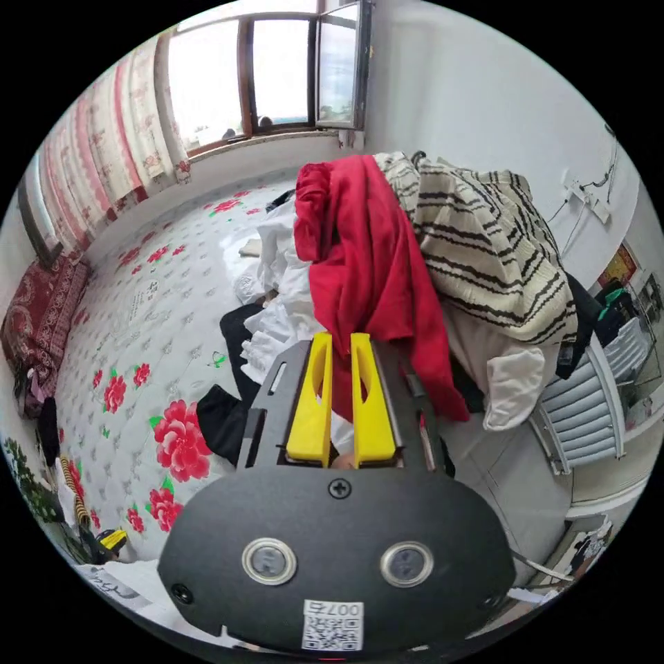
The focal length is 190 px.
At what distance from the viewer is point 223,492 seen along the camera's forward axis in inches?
1.62

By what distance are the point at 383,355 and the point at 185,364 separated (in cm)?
53.2

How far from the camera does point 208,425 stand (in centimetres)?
32.6

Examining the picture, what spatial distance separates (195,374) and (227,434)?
7.83 inches

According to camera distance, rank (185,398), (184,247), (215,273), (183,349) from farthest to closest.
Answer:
1. (184,247)
2. (215,273)
3. (183,349)
4. (185,398)

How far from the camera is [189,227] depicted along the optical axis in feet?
2.726

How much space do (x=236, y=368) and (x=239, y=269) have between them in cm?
38.7

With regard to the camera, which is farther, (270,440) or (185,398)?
(185,398)

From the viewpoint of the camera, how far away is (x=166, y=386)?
0.391 metres

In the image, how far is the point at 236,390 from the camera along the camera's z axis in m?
0.395

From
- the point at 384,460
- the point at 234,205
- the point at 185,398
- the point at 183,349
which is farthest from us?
the point at 234,205

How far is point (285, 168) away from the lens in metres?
1.194

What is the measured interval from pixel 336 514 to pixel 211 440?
386 mm

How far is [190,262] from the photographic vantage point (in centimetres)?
65.4

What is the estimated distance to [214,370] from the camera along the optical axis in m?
0.419

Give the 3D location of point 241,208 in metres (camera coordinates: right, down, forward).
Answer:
(-0.525, -0.750, 0.898)

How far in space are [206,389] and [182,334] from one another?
214 mm

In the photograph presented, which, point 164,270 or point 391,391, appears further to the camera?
point 164,270

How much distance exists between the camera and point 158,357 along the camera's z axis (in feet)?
1.416

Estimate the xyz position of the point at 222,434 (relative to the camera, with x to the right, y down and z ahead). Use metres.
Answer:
(-0.208, 0.180, 0.307)

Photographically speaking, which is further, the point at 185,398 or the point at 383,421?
the point at 185,398

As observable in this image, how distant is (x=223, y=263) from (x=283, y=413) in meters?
0.751

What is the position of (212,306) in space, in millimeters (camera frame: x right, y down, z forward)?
(-366, -99, 524)
